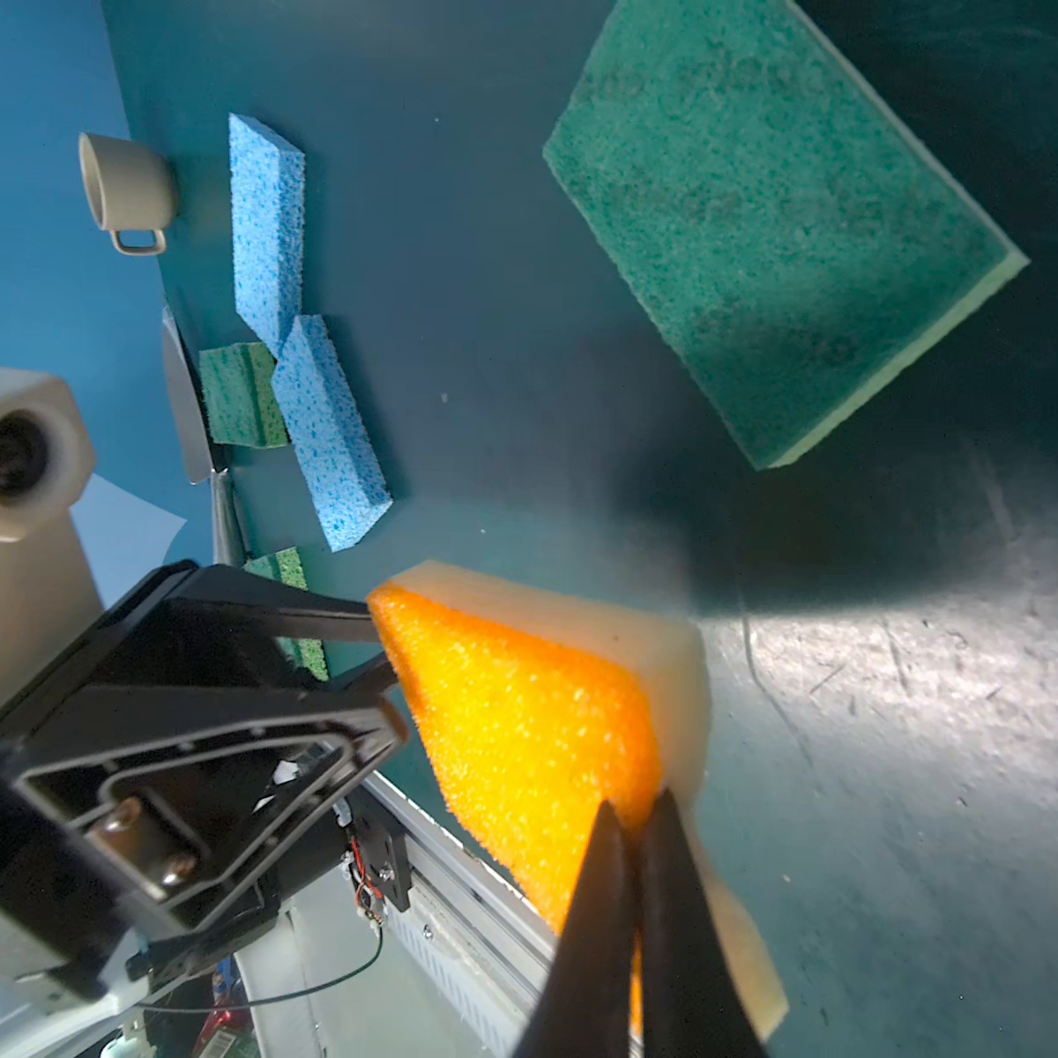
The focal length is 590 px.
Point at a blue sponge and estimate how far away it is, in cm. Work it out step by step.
Location: (309, 383)
Edges: (289, 333), (364, 534)
Apparent size = √((364 − 289)² + (534 − 333)²) = 215 px
Physical size ≈ 12.6 cm
Distance = focal length × physical size / apparent size = 590 × 12.6 / 215 = 34.6 cm
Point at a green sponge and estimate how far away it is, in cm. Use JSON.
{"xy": [803, 251], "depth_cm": 13.8}
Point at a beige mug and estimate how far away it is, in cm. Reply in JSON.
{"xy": [127, 174], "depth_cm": 47.4}
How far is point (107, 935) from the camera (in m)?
0.17
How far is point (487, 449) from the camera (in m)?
0.27
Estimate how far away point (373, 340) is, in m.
0.32
